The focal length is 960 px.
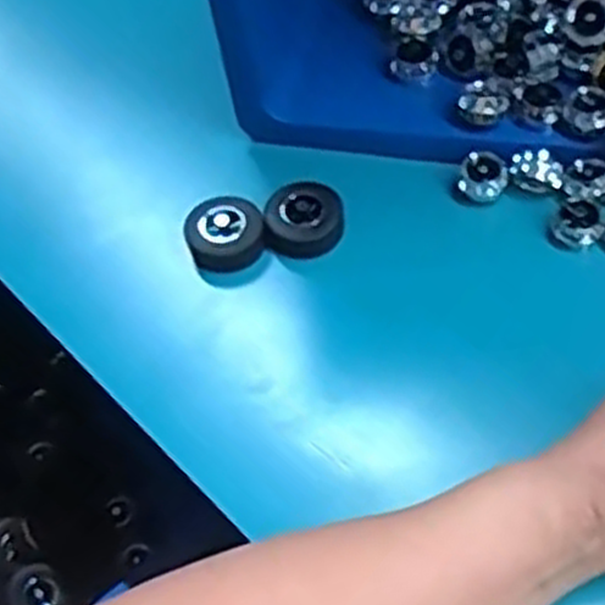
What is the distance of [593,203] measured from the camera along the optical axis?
17.89 inches

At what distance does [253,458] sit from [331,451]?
36 millimetres

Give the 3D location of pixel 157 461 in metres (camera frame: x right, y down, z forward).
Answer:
(-0.098, 0.110, 0.669)

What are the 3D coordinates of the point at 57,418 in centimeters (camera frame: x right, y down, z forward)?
(-17.3, 8.4, 71.0)

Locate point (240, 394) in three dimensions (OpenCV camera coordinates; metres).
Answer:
(-0.026, 0.041, 0.427)

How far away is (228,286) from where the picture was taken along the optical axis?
1.568ft

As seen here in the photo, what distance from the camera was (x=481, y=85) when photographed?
0.48 metres

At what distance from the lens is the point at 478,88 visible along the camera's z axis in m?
0.48

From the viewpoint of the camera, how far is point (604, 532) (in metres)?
0.32

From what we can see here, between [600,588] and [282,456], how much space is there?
143 mm

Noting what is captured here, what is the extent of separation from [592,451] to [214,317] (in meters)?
0.20

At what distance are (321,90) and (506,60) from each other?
10.1 centimetres

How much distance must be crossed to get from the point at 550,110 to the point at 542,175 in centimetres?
3.6

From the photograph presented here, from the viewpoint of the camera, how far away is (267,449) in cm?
40.9

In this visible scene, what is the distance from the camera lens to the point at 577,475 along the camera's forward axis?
12.70 inches

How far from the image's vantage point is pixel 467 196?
1.561 ft

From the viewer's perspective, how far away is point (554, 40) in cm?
49.3

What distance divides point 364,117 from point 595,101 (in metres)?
0.12
